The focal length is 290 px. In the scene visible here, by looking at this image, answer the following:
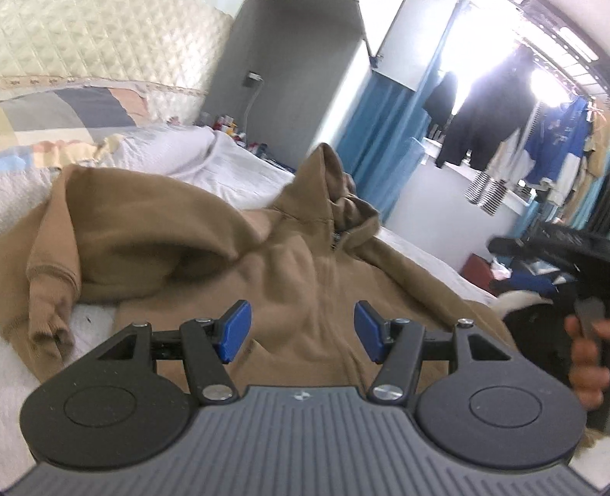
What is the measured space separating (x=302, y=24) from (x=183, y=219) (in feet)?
5.200

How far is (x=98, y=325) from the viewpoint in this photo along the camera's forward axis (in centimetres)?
23.4

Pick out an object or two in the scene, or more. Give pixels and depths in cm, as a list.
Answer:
- white bed [235,179]: 76.2 cm
- brown zip hoodie [296,267]: 47.6 cm

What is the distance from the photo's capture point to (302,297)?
0.398 metres

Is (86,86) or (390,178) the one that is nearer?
(86,86)

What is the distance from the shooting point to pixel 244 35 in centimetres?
116.7

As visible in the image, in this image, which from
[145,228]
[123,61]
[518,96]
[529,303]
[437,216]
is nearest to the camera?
[145,228]

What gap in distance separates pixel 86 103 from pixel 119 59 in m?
0.242

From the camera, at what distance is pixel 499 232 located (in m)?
2.214

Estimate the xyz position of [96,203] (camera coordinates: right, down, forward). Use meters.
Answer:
(-0.263, -0.054, 0.291)

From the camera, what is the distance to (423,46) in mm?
1790

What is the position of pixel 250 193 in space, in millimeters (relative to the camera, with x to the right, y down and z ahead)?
(-141, -140, 731)

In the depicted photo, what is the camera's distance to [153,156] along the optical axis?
485 millimetres

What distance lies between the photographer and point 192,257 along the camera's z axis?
35.4 cm

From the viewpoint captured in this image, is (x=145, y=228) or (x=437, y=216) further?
(x=437, y=216)

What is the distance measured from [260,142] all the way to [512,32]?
7.414 feet

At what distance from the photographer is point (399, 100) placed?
2014 mm

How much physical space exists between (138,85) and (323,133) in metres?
1.109
